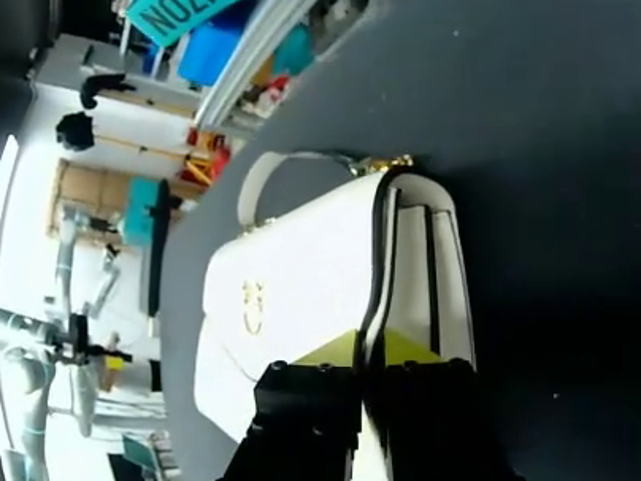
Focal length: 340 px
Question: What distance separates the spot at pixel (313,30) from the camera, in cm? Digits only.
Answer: 111.4

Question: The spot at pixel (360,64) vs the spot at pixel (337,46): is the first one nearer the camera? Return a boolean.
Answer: True

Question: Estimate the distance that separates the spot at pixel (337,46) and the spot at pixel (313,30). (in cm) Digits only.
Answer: 26.8

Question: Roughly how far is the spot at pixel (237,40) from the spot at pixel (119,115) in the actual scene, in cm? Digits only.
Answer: 323.8

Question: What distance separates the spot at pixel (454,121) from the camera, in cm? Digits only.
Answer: 13.9

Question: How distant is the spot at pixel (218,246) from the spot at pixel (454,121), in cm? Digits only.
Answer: 36.6

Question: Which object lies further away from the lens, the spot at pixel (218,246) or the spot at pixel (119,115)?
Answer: spot at pixel (119,115)

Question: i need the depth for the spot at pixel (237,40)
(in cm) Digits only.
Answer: 65.9

